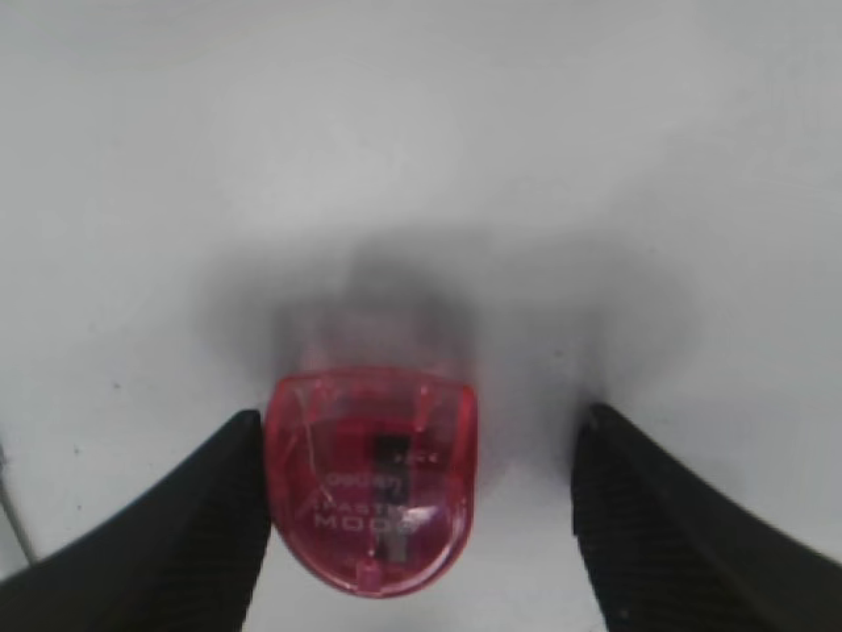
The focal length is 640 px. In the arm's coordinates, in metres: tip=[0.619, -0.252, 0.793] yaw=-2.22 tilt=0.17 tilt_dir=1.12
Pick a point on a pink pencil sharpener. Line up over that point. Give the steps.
Pink pencil sharpener: at (371, 481)
Going straight down, the gripper lands at: (417, 426)
Gap right in the image ~ -0.005 m
Gap up in the image ~ 0.001 m
Image right, in the arm's axes = (cos(yaw), sin(yaw)) = (cos(-2.22), sin(-2.22)) = (-0.605, -0.797)
Image up, in the arm's axes = (-sin(yaw), cos(yaw)) = (0.797, -0.605)
Move = gap right * image right + gap up * image up = -0.005 * (-0.605, -0.797) + 0.001 * (0.797, -0.605) = (0.004, 0.003) m
Target = tip + move = (0.619, -0.252) + (0.004, 0.003) = (0.623, -0.249) m
Distance to move = sqrt(0.004**2 + 0.003**2) = 0.005 m
Already lined up (within 0.02 m)? 0.005 < 0.02, so yes
